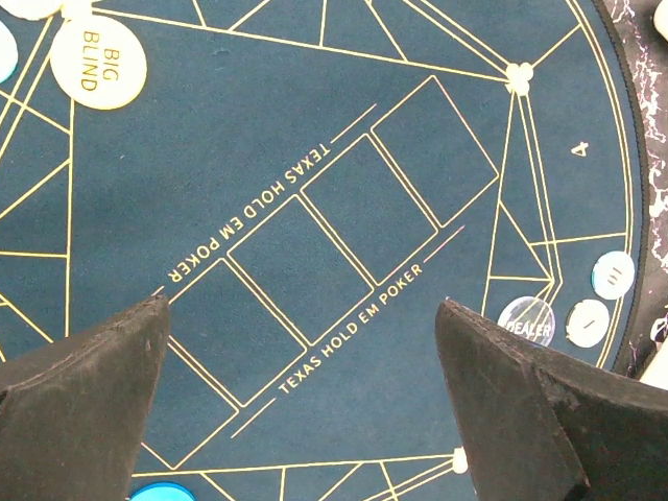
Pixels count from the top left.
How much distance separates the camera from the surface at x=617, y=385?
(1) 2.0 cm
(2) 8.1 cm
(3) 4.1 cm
(2)

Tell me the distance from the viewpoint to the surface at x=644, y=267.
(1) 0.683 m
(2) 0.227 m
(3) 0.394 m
(3)

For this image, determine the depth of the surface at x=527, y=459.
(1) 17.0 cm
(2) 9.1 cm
(2)

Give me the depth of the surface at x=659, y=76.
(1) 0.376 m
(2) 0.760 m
(1)

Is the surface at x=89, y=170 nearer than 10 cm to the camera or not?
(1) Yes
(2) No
(2)

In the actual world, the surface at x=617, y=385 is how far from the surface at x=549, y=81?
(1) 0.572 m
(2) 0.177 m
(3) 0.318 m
(3)

